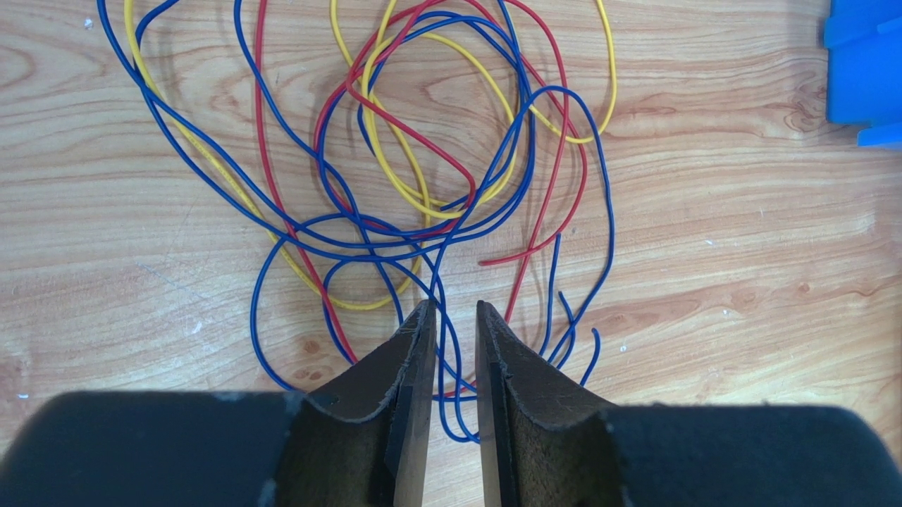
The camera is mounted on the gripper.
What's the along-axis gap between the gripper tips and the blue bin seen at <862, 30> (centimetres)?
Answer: 16.5 cm.
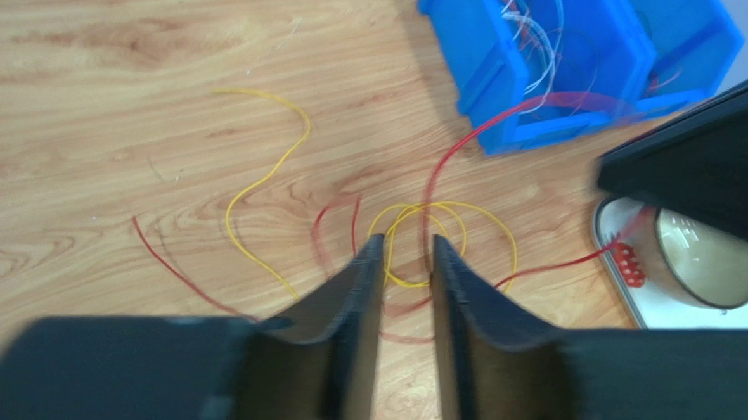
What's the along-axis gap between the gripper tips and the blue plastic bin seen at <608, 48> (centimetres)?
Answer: 30.3 cm.
